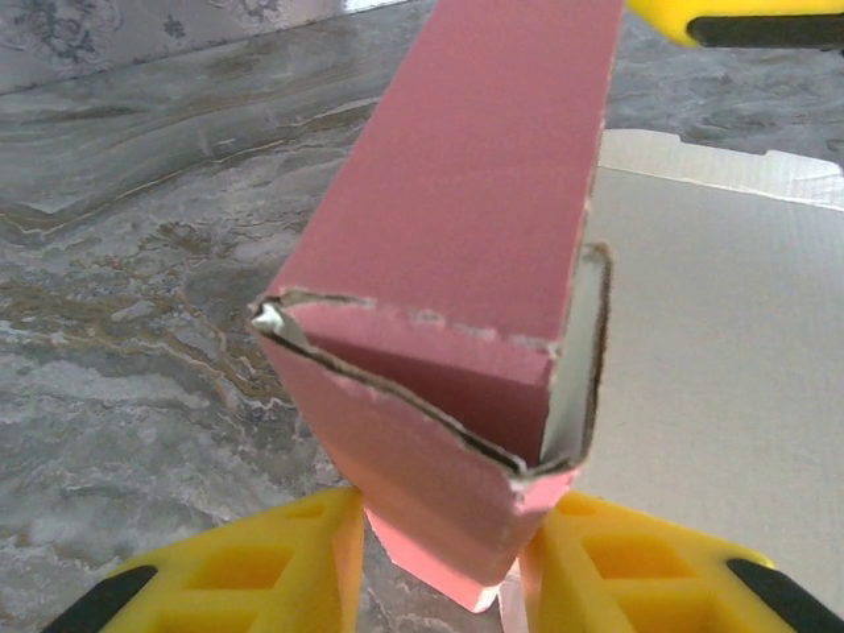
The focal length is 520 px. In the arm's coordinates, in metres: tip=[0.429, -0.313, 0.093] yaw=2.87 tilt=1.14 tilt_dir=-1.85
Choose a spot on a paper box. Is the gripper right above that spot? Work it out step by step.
Paper box: pixel (429, 322)
Going straight down, the gripper lands at: (435, 512)
Error right in the image ≈ -0.002 m
Error up in the image ≈ -0.007 m (as if seen from straight overhead; perspective puts the point's pixel above the landing spot)
Image right, in the arm's axes = (cos(yaw), sin(yaw)) = (cos(2.87), sin(2.87)) = (-0.963, 0.268)
Image up, in the arm's axes = (-sin(yaw), cos(yaw)) = (-0.268, -0.963)
Move = error right × image right + error up × image up = -0.002 × (-0.963, 0.268) + (-0.007) × (-0.268, -0.963) = (0.004, 0.006) m
New position = tip + move = (0.429, -0.313) + (0.004, 0.006) = (0.433, -0.307) m
Distance to move = √(0.004² + 0.006²) = 0.007 m
Lined up (within 0.02 m)? 0.007 < 0.02, so yes
